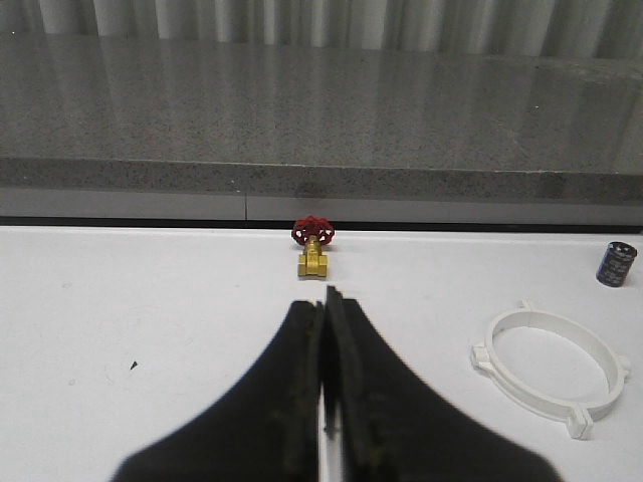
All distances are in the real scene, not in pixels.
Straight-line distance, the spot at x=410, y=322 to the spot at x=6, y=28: one hundred sixteen centimetres.
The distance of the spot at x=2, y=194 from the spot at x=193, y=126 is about twenty-five centimetres.
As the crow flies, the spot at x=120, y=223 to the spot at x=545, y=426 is fifty-three centimetres.
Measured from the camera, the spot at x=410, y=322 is fifty-two centimetres away.
